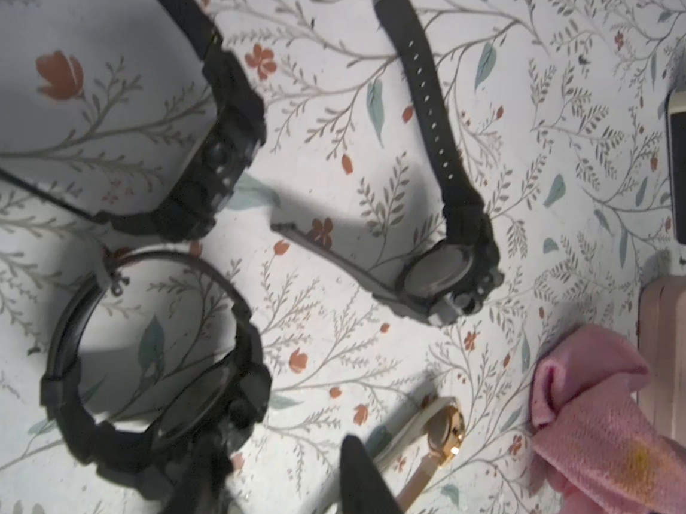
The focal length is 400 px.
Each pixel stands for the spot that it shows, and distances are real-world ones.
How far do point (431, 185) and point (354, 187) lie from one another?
0.059 m

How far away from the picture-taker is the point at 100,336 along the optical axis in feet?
0.473

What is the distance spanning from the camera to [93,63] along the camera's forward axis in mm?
129

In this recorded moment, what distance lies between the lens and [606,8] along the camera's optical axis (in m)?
0.346

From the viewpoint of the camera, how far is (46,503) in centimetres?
14.0

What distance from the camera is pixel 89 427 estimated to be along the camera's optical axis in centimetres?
12.8

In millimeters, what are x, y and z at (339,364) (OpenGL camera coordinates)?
(-4, -53, -222)

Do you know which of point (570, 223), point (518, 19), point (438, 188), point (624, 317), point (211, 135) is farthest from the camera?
point (624, 317)

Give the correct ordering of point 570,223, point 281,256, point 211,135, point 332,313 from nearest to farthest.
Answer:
1. point 211,135
2. point 281,256
3. point 332,313
4. point 570,223

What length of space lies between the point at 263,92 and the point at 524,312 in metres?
0.251

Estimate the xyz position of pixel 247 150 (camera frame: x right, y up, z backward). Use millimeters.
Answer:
(-29, 30, -118)

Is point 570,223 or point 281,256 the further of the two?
point 570,223

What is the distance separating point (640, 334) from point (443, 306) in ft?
1.177

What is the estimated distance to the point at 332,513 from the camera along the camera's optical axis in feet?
0.763

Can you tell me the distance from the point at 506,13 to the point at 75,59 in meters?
0.259

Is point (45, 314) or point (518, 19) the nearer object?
point (45, 314)

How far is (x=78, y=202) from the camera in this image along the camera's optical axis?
0.132 metres

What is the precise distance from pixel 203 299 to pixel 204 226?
58 millimetres

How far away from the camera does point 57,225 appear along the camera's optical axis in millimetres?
129

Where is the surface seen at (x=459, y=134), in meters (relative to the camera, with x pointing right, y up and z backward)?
(0.069, 0.071, -0.258)

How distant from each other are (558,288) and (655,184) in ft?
0.598

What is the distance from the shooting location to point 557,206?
13.30 inches
